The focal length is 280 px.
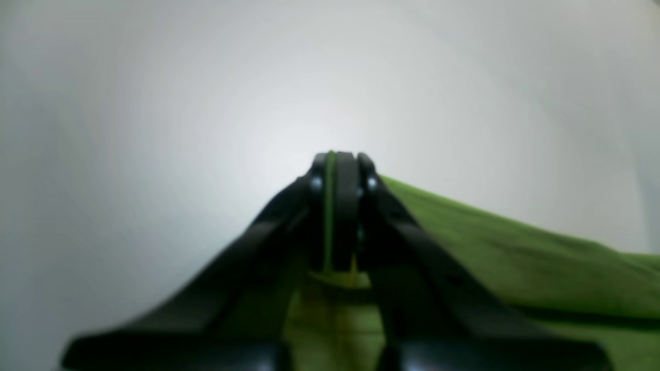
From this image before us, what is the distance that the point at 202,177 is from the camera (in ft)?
0.495

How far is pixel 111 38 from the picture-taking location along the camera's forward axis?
6.41 inches

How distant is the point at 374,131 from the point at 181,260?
13.1 centimetres

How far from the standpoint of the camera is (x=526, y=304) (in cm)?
15.3

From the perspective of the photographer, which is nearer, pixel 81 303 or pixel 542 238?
pixel 81 303

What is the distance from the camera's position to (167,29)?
0.564 ft

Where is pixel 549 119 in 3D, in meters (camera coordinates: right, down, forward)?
(0.159, -0.052, 0.207)

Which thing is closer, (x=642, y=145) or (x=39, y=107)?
(x=39, y=107)

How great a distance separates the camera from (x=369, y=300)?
5.39 inches

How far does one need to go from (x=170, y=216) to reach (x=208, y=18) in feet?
0.425

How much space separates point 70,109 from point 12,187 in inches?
1.84

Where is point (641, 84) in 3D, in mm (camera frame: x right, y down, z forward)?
(261, -89, 233)

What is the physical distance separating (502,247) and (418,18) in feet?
0.576

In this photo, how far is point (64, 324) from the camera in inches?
4.74

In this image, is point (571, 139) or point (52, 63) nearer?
point (52, 63)

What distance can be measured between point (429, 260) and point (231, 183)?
0.391 ft

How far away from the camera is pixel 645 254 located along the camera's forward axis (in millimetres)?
183

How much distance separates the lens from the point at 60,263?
126 millimetres

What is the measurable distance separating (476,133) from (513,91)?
5.3 cm

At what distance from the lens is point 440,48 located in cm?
20.9

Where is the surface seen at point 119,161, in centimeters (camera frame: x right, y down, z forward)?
(-11.2, -1.4, 14.5)
